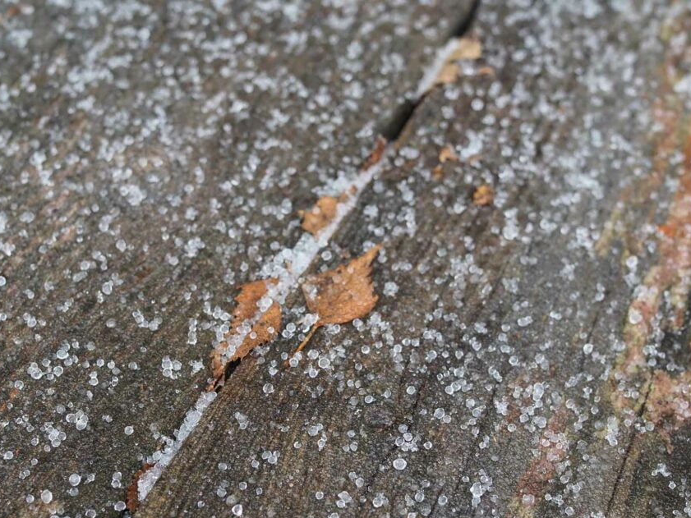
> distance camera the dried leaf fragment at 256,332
roughly 31 centimetres
